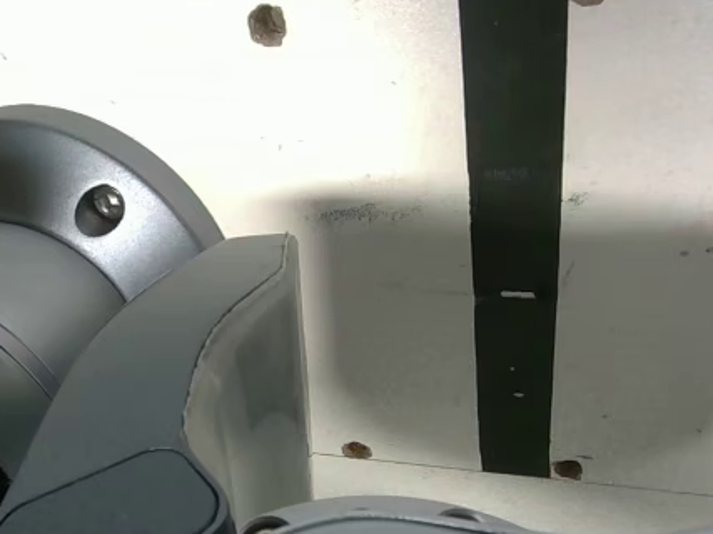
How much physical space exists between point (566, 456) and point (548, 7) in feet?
0.415

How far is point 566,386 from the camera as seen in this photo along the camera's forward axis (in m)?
0.181

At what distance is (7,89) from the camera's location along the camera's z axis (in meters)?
0.164

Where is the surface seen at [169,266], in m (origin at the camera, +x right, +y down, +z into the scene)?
(-0.049, 0.000, 0.167)

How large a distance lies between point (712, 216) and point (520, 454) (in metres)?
0.089

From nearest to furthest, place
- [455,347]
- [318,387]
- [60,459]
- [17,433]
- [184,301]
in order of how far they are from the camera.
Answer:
[60,459] < [184,301] < [17,433] < [455,347] < [318,387]

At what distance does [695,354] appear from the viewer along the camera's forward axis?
16.7 cm

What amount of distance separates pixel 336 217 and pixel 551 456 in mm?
98

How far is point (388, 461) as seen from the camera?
214 mm

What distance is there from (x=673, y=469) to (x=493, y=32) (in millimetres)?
133

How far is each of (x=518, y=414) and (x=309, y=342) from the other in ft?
0.208

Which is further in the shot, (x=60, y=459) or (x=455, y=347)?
(x=455, y=347)

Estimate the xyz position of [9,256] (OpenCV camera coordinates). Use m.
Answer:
(-0.083, -0.003, 0.148)

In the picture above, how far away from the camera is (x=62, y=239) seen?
0.157 metres

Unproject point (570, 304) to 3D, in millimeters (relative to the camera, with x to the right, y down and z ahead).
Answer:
(52, 9, 167)

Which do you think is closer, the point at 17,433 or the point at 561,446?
the point at 17,433

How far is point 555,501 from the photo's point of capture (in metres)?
0.208

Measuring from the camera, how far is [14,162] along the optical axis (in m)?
0.157

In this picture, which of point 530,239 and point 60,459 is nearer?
point 60,459

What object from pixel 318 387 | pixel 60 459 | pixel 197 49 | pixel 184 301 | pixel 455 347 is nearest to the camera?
pixel 60 459

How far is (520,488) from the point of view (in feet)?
0.682

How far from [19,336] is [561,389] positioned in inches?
5.47

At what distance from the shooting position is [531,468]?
0.202m
